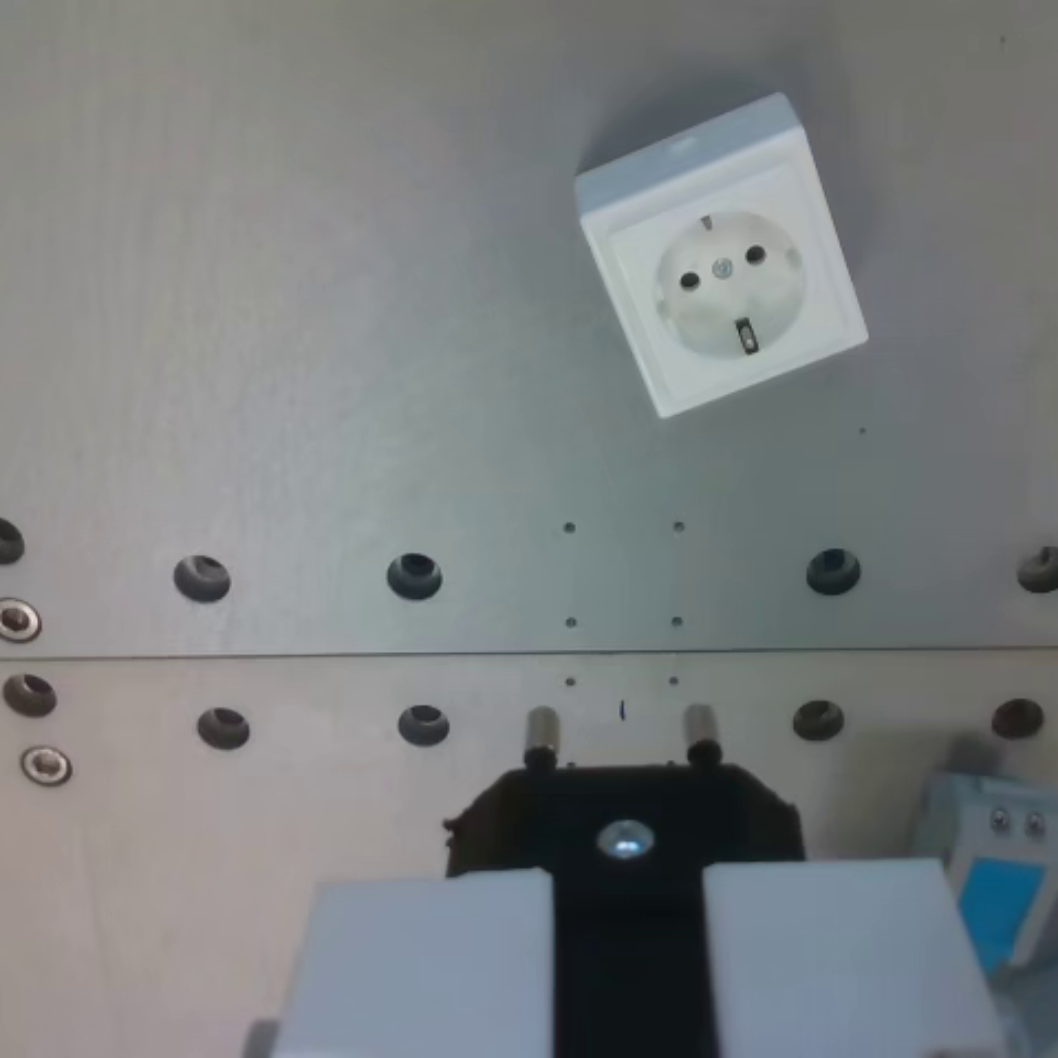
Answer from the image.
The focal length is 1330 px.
The breadth of the white socket at [710, 232] is about 6.0 centimeters.
distance from the white socket at [710, 232] to the grey metal plate at [245, 296] is roughly 14.4 centimeters
